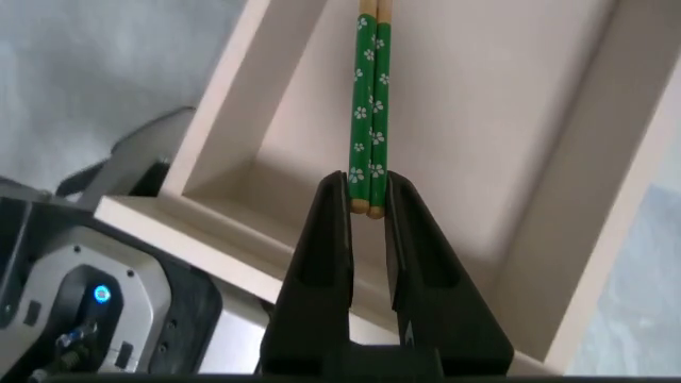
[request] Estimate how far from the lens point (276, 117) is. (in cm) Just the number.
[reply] 42.8
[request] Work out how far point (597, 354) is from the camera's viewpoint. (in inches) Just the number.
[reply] 29.2
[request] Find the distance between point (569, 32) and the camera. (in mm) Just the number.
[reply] 407
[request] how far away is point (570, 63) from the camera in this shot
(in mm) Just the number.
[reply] 415
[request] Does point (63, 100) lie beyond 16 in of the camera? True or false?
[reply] True.
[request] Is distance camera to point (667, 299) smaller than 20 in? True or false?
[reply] False.
